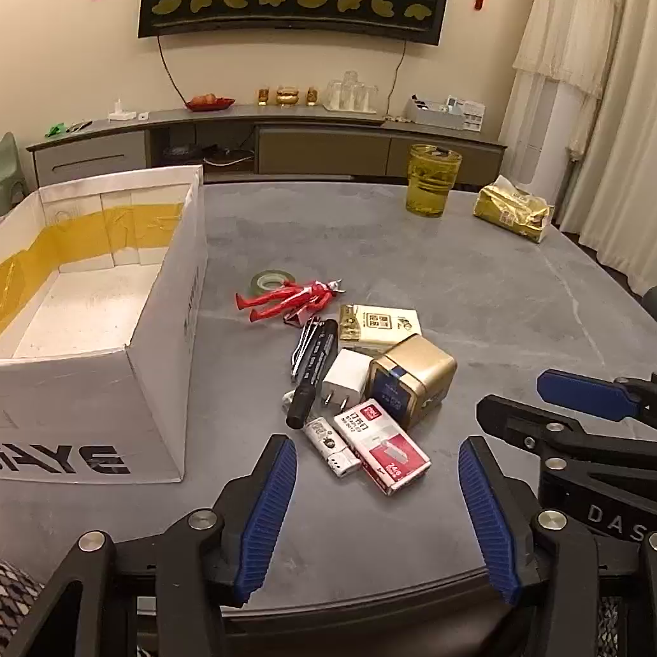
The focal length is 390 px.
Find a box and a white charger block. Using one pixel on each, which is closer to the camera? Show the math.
Box: pixel (392, 461), depth ≈ 26.1 cm
White charger block: pixel (343, 386), depth ≈ 30.0 cm
Comparison: 26.1 < 30.0
Answer: box
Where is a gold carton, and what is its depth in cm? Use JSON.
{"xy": [502, 204], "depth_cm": 64.4}
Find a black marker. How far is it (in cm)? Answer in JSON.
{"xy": [325, 339], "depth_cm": 34.5}
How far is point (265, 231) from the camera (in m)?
0.52
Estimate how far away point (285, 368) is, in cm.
33.5
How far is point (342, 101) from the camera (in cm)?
157.9
